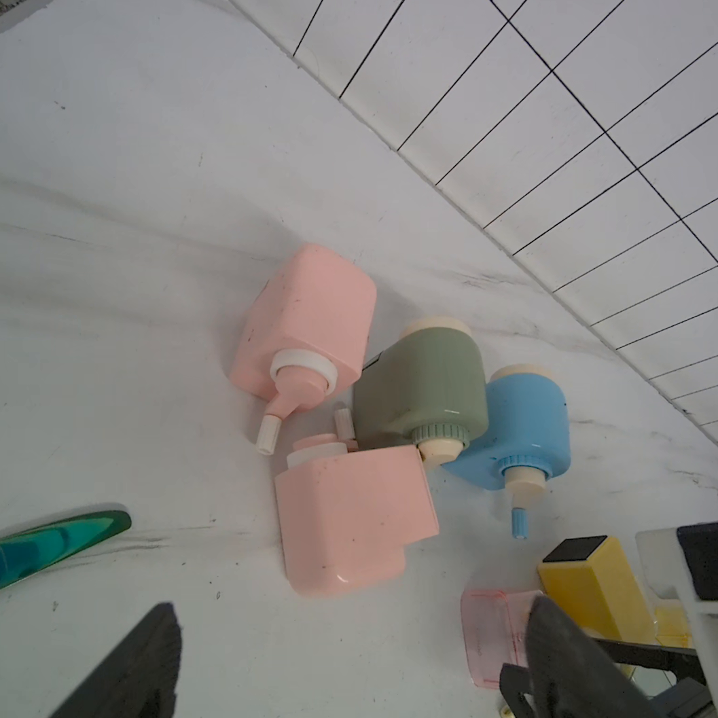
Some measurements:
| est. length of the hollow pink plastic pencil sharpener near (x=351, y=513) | 3.4 in. |
